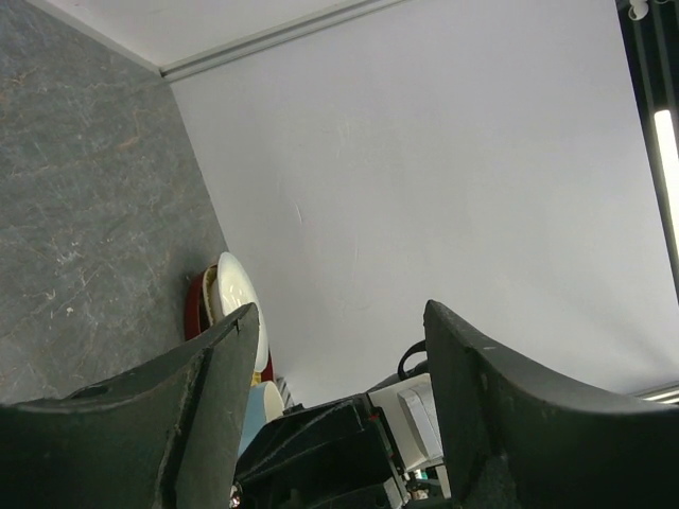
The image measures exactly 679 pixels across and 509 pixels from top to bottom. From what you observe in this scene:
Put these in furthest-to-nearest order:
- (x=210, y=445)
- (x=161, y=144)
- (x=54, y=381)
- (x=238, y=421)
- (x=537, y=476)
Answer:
1. (x=161, y=144)
2. (x=54, y=381)
3. (x=238, y=421)
4. (x=210, y=445)
5. (x=537, y=476)

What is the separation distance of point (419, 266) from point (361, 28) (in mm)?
523

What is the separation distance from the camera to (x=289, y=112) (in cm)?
89.3

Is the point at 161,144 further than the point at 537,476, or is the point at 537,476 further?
the point at 161,144

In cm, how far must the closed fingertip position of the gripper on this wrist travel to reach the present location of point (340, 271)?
79.3

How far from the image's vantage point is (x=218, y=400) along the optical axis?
0.102 metres

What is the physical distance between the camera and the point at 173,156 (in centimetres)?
76.2

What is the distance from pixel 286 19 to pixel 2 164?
2.073 ft

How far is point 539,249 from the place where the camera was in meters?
0.915

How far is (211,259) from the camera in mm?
795

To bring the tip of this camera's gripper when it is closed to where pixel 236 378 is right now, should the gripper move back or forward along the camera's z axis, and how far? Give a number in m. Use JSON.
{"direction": "back", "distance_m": 0.032}

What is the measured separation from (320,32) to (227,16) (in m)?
0.208

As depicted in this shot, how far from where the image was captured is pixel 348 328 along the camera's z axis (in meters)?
0.964

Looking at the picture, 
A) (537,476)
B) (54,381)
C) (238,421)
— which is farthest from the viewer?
(54,381)

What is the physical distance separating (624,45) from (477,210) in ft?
1.465

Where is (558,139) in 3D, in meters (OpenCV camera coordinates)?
(0.455, -0.249, 0.880)

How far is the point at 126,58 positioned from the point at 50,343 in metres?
0.527

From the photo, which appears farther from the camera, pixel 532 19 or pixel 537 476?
pixel 532 19

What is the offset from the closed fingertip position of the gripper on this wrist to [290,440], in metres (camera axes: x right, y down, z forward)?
(-0.036, 0.108, 0.134)

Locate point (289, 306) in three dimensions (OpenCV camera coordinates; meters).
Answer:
(-0.130, 0.117, 0.959)

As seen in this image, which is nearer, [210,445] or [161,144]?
[210,445]

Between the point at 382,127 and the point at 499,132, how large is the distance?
24.9cm

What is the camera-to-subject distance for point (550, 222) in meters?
0.906

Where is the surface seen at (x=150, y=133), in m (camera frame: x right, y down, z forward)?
(-0.328, -0.206, 0.692)

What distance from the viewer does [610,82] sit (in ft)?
2.825

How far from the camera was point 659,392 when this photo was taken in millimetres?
956

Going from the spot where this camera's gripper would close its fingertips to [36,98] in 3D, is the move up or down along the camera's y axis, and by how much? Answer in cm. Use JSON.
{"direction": "up", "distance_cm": 19.1}
